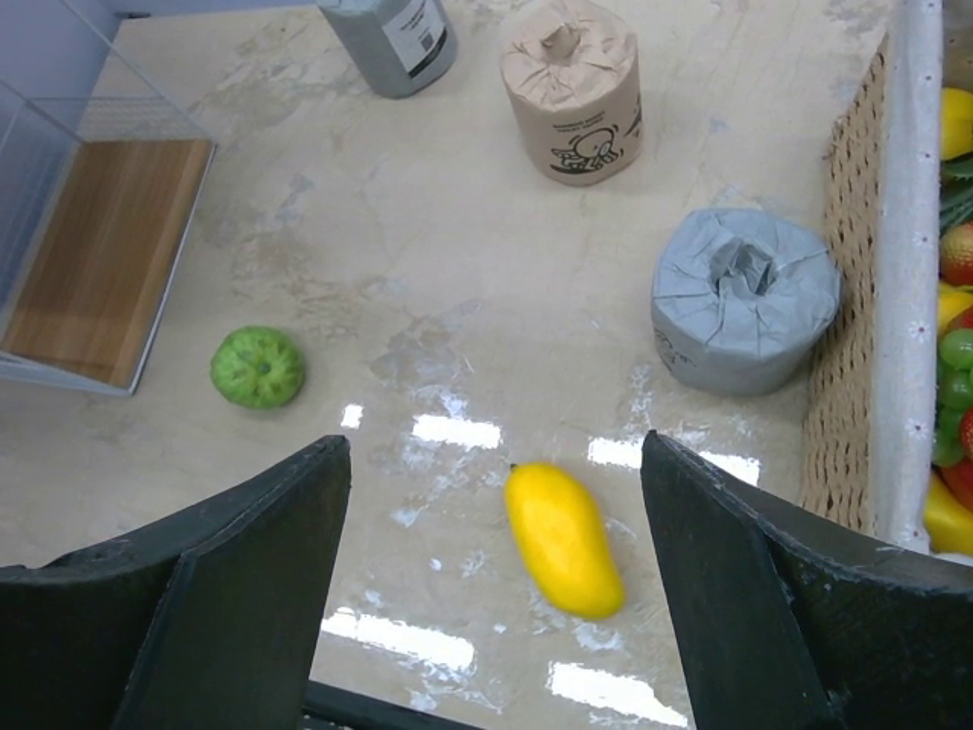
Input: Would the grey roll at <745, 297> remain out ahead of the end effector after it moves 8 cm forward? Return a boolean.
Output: true
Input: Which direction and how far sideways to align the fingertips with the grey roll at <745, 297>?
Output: 15 cm to the right
